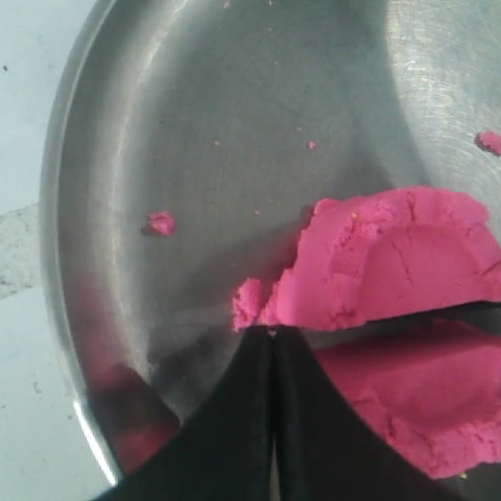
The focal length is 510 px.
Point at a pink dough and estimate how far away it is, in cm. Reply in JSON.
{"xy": [436, 388], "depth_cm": 13.4}
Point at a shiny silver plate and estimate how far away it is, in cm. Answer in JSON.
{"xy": [192, 103], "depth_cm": 15.5}
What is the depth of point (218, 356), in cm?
14.2
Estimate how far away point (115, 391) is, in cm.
12.5
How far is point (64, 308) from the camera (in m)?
0.12
